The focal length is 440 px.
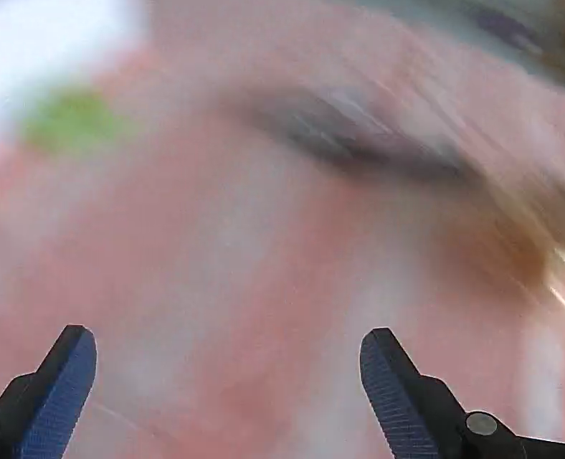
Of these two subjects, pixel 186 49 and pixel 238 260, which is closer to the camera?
pixel 238 260

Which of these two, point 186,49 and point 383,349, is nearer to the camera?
point 383,349

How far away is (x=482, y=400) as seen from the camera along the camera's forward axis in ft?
0.584

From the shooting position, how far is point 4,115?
0.250m

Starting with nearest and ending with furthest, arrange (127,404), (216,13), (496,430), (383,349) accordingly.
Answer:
(496,430)
(383,349)
(127,404)
(216,13)

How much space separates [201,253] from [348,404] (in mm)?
97

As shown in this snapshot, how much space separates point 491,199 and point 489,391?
13.4 centimetres

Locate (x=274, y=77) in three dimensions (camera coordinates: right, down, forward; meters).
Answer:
(-0.004, -0.115, 0.321)

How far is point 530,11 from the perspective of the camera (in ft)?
6.704

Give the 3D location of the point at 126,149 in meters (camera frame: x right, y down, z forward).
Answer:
(-0.091, -0.047, 0.245)

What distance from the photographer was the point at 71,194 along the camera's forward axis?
21.6 cm

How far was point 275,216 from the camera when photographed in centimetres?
23.0

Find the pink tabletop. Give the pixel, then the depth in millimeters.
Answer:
[230, 259], 207 millimeters

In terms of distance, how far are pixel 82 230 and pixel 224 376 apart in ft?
0.332

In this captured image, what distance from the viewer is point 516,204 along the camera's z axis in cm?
27.0

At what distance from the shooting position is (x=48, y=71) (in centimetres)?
29.1

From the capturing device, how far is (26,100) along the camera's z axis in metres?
0.263

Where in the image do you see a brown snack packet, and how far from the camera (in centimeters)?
(528, 230), 25.6 centimeters

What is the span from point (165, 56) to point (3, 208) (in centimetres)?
18.3
